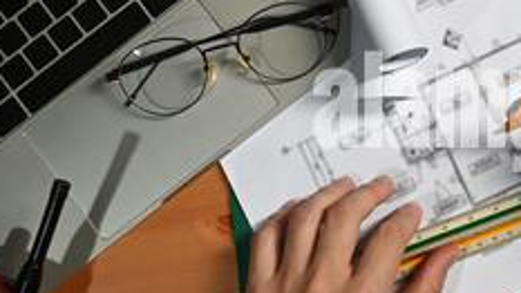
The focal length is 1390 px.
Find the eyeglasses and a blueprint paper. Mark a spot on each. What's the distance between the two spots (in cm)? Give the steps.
Eyeglasses: pixel (253, 48), depth: about 83.9 cm
Blueprint paper: pixel (455, 180), depth: about 83.5 cm
Difference across the image: about 14.5 cm
Depth difference = 83.9 - 83.5 = 0.4 cm
Distance = sqrt(difference across the image^2 + depth difference^2) = sqrt(14.5^2 + 0.4^2) = 14.5 cm
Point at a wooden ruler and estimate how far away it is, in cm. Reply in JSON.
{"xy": [501, 220], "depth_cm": 82.7}
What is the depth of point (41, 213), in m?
0.834
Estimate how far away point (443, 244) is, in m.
0.824
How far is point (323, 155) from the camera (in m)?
0.842
